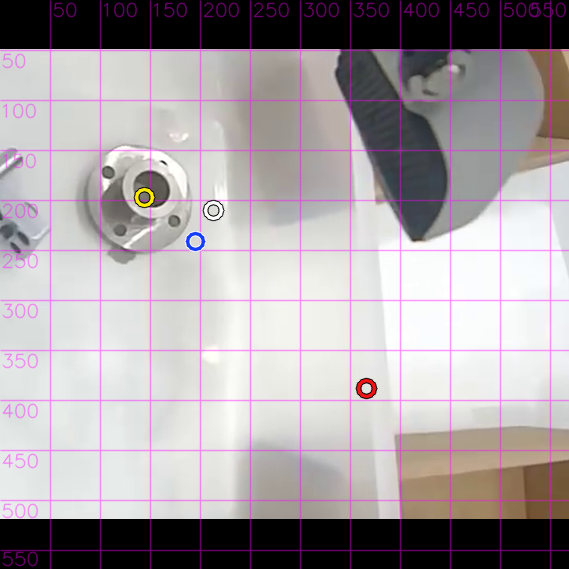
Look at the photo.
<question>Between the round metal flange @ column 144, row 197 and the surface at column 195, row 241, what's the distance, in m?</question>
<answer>around 0.036 m</answer>
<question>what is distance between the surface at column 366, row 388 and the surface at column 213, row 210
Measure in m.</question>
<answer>around 0.120 m</answer>
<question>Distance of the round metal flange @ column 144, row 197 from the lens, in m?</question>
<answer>around 0.245 m</answer>
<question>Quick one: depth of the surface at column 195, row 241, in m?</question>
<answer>around 0.263 m</answer>
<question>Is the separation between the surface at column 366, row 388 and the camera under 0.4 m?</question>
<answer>yes</answer>
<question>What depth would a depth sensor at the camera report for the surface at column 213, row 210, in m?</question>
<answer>around 0.271 m</answer>
